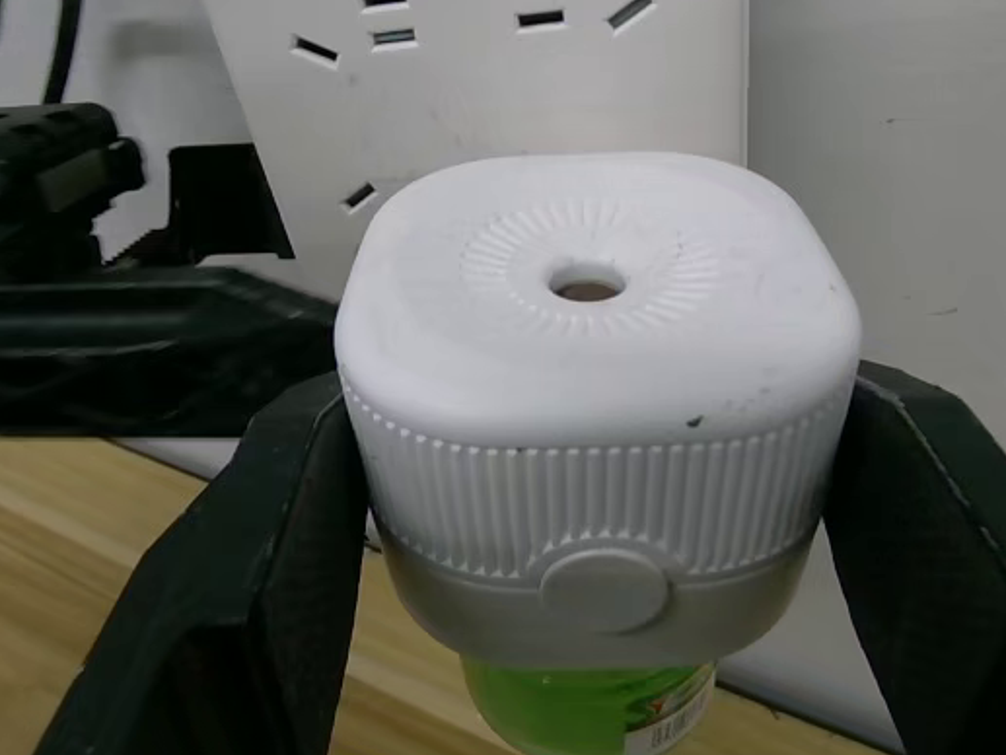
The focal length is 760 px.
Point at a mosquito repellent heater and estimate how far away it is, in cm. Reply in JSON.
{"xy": [594, 355], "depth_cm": 7.2}
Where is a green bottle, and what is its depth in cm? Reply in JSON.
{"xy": [590, 695], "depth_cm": 9.7}
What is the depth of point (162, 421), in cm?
10.9
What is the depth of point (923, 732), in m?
0.070
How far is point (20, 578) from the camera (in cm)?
37.2
